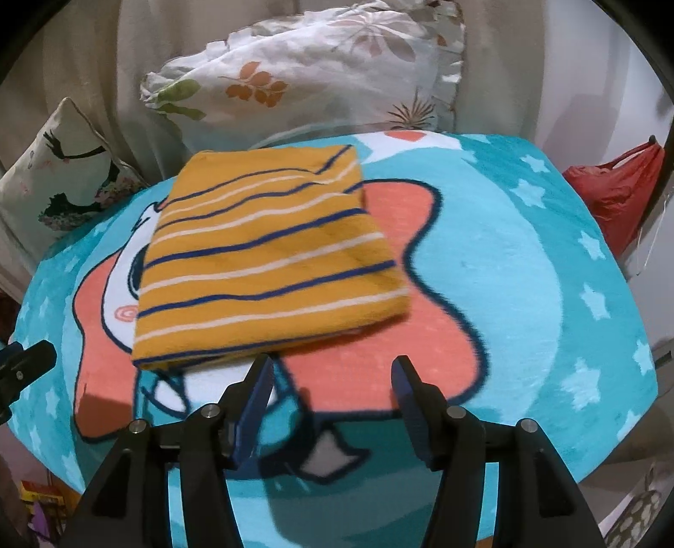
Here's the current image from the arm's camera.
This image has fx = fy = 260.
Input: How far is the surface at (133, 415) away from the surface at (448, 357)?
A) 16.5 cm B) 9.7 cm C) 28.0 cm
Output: C
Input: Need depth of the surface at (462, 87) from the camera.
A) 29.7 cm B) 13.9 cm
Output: A
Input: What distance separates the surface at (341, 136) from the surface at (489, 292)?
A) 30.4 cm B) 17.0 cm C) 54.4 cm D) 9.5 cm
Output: A
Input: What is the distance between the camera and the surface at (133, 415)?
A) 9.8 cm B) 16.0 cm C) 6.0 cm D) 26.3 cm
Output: B
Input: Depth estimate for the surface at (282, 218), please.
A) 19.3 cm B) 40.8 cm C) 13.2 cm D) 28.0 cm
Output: A
